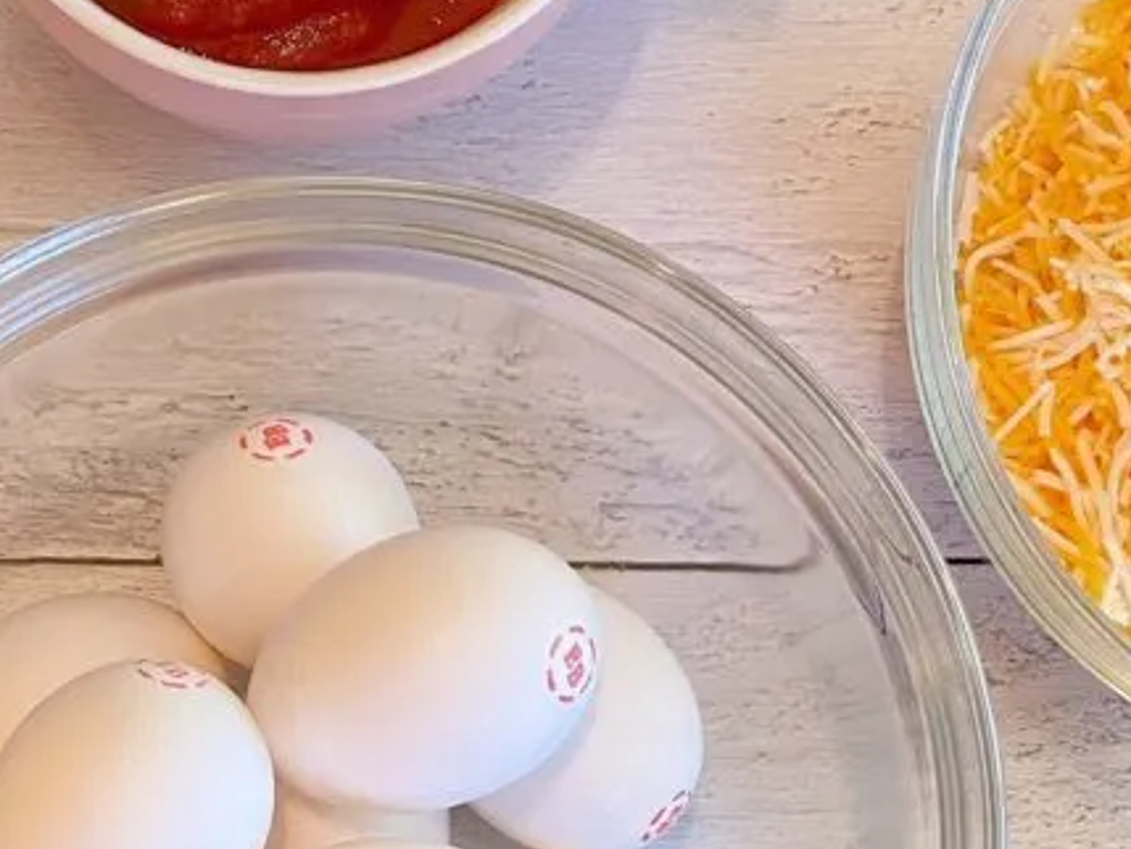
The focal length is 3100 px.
Check whether the white egg seen at column 428, row 671 measures more than 10 cm from side to side.
(a) No (b) Yes
Answer: a
